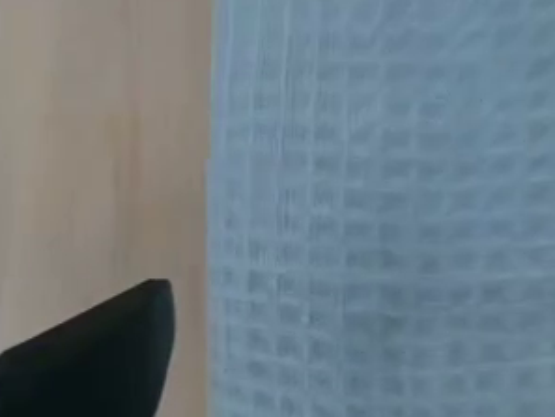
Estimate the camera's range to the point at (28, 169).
190 millimeters.

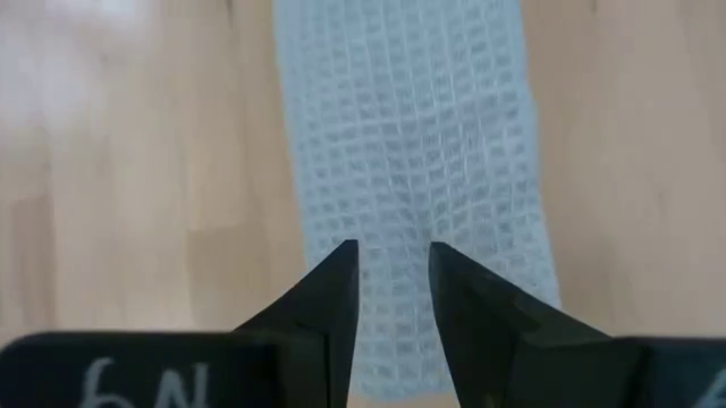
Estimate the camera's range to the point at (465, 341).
78 millimeters.

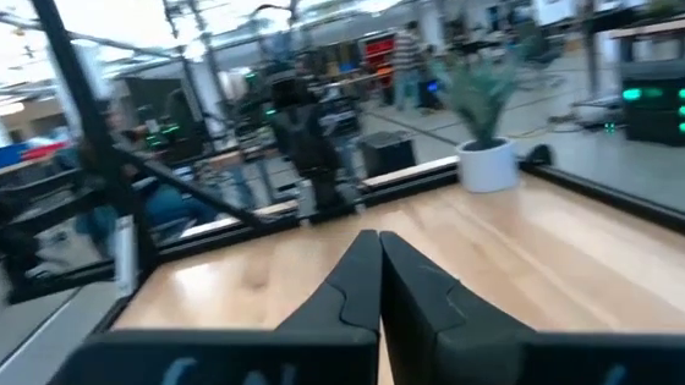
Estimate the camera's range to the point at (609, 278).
388 millimeters.

